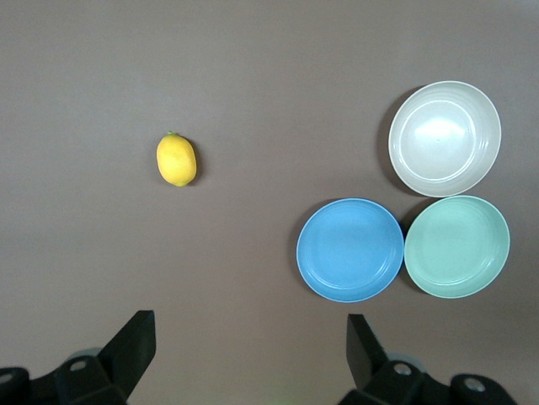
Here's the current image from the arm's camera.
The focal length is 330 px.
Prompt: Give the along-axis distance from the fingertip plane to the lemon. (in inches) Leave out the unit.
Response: 14.3

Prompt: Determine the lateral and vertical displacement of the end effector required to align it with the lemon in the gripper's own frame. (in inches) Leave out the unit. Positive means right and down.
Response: -5.5, -3.9

